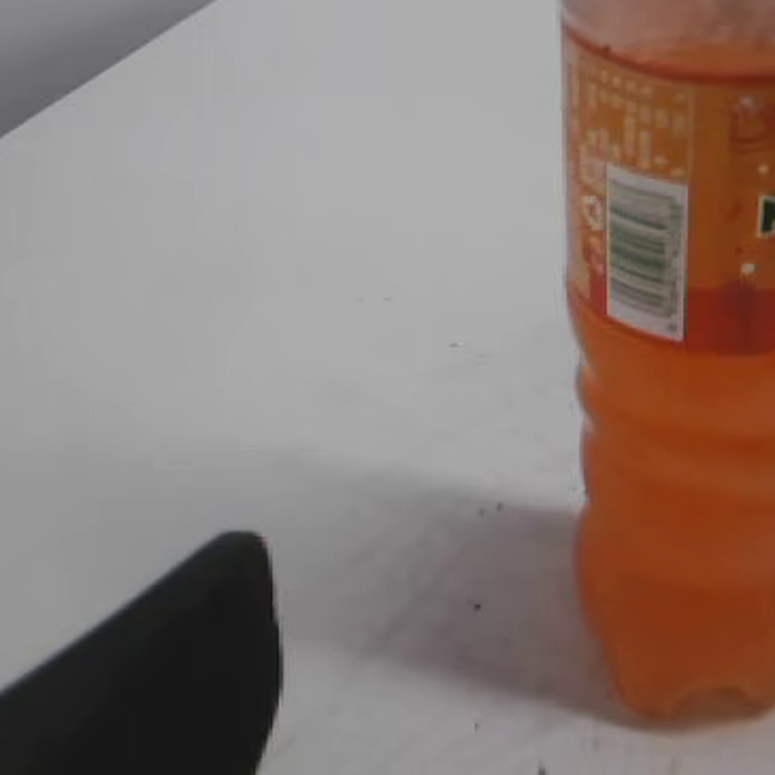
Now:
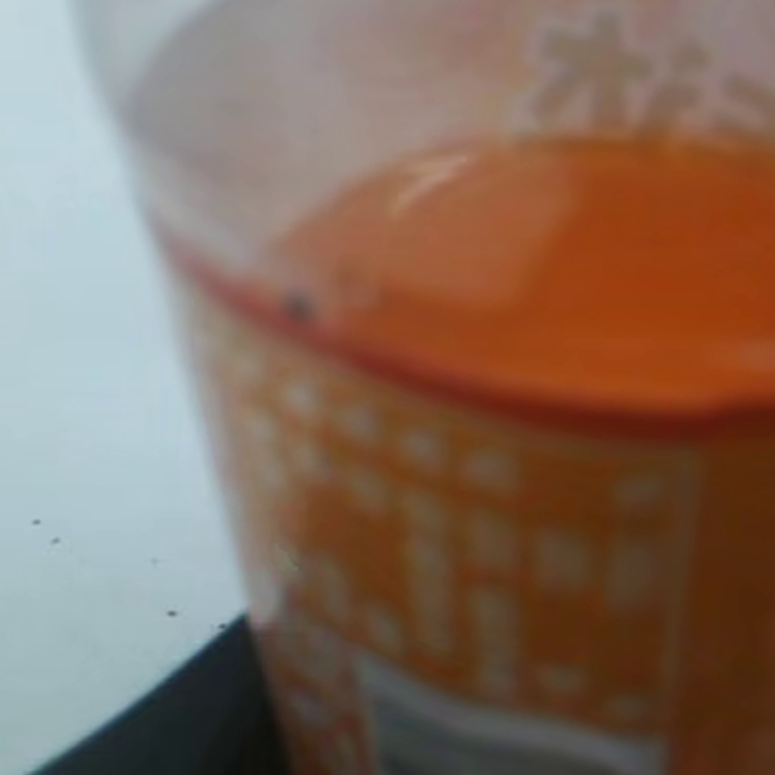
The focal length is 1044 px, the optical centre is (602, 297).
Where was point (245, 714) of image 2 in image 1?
on the gripper
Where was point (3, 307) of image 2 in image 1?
[382, 159]
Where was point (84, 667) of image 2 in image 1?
[435, 355]
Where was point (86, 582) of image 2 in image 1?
[435, 314]
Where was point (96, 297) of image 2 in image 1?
[439, 158]
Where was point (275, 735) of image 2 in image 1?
on the gripper
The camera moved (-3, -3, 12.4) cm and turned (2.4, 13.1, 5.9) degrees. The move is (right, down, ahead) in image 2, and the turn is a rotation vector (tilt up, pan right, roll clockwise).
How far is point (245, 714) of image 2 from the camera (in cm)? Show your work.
Match in image 1: it moves with the camera, so can't triangulate
Depth: about 8.3 cm
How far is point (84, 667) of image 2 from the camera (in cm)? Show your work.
Match in image 1: (435, 355)
Lens distortion: small
With the camera's turn undone = (435, 355) rotated by (-2.4, -13.1, -5.9) degrees = (185, 435)
Disparity in y = 435 - 667 = -232 px
Pixels from centre = 435 - 297 = 138 px
Depth = (focal length * move down - pixels from centre * move ahead) / disparity = (1044 * (-3) - 138 * 12.4) / (-232) = (-3132 - 1711.2) / (-232) = -4843.2 / (-232) = 20.9 cm
